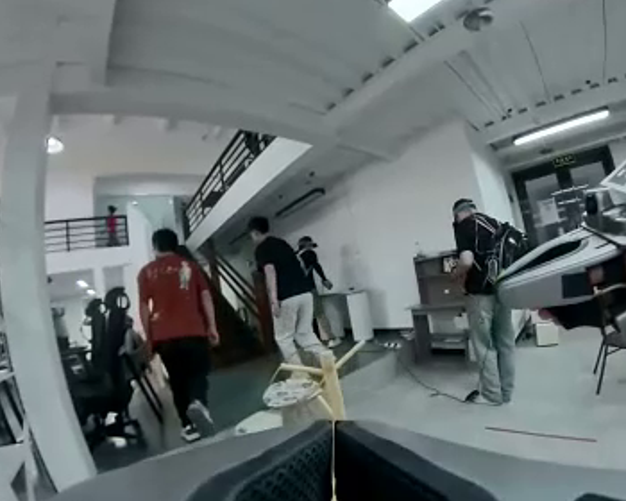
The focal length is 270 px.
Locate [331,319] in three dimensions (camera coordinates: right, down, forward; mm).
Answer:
(289, 1075, 4088)

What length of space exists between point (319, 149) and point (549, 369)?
10.587 ft

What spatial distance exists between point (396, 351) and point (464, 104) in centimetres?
296.1

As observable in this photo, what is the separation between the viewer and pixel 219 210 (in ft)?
15.50

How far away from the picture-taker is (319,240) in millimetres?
4632

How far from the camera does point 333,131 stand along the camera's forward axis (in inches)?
106.34

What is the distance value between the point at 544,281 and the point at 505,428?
6.407ft

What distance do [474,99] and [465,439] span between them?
130.10 inches

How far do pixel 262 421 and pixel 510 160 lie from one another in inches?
211.41

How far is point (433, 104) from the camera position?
2.67m

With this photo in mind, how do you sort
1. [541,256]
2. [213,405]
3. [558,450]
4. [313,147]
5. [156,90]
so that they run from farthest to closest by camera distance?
1. [313,147]
2. [213,405]
3. [156,90]
4. [558,450]
5. [541,256]

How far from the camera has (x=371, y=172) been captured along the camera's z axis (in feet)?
12.45

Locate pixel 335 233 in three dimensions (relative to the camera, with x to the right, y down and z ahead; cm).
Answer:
(35.9, -28.0, 435.8)

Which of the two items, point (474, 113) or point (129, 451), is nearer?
point (129, 451)

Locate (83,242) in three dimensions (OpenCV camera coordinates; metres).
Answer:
(-5.552, -0.352, 5.516)

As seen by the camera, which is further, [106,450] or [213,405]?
[213,405]

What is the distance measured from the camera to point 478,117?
292.7 cm

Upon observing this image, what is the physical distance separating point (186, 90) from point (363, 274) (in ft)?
10.38

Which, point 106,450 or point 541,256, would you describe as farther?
point 106,450

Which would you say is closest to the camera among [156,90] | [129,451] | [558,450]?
[558,450]

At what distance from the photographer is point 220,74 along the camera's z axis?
6.240 ft

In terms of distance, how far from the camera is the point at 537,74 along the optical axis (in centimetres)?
203.5

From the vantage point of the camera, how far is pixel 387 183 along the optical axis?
3.60 meters
